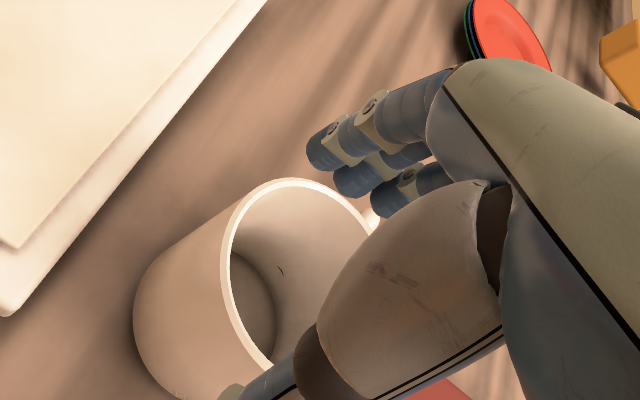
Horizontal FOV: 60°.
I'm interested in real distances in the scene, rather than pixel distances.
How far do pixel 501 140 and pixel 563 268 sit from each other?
2.9 centimetres

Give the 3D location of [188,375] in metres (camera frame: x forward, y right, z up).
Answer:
(0.233, -0.056, -0.074)

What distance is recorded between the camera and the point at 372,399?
0.09 m

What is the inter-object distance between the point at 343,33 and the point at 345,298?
1.306 ft

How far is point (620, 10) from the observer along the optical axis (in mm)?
1067

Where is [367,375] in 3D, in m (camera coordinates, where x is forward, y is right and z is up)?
(0.086, 0.007, -0.027)

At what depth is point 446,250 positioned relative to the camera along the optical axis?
0.08 m

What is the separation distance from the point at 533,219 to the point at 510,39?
0.62 meters

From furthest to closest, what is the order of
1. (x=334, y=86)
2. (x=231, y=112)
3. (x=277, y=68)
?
(x=334, y=86) > (x=277, y=68) > (x=231, y=112)

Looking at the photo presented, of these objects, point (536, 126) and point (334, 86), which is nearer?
point (536, 126)

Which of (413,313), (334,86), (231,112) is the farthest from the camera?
(334,86)

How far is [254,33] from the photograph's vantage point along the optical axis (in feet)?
1.27

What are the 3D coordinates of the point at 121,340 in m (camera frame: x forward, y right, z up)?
(0.257, -0.093, -0.066)

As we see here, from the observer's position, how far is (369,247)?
8.6 centimetres

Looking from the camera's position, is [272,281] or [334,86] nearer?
[272,281]

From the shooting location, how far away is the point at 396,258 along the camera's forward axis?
80mm

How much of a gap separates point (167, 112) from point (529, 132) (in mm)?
245

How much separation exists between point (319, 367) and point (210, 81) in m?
0.28

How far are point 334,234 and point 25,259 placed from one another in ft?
0.44

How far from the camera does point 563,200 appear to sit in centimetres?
6.6

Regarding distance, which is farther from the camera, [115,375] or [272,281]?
[272,281]

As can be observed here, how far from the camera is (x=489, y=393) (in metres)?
0.42

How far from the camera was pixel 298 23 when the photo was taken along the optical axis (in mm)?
421
